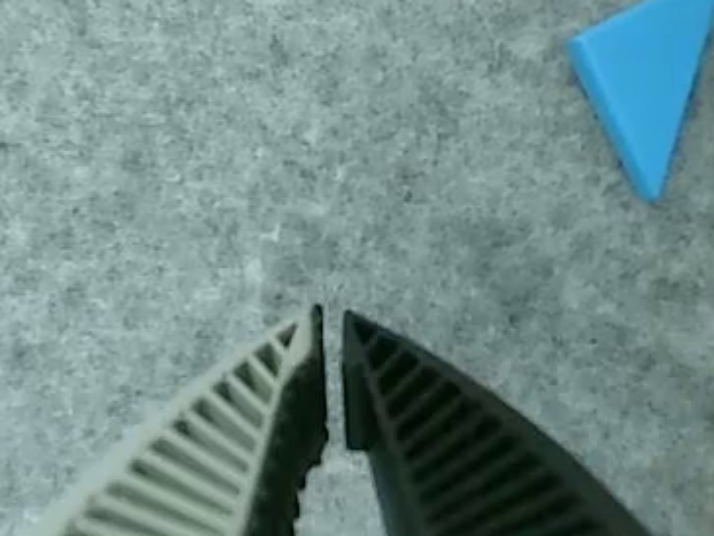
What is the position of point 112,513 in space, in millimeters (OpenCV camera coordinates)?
(-24, 25, 93)

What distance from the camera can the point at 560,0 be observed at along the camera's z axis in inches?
6.65

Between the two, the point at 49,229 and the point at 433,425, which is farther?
the point at 49,229

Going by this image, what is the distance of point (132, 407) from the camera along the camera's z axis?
6.68 inches

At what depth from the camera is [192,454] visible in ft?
0.325

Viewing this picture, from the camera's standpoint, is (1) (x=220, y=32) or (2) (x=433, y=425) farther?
(1) (x=220, y=32)

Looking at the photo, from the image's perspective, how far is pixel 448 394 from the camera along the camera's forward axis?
0.366 feet

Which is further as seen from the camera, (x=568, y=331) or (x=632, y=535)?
(x=568, y=331)

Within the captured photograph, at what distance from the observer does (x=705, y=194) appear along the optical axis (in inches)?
6.65

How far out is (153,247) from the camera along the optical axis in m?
0.170

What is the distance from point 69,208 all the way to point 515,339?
0.088 m

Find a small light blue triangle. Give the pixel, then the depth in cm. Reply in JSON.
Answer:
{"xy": [650, 75], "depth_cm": 16.2}

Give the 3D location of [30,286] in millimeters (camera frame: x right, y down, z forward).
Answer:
(-61, 3, 170)

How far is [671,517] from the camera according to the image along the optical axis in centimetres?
16.9

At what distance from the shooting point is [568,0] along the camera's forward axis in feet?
0.554

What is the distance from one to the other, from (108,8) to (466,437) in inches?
4.46

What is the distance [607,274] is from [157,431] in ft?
0.322

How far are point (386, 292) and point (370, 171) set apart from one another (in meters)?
0.024
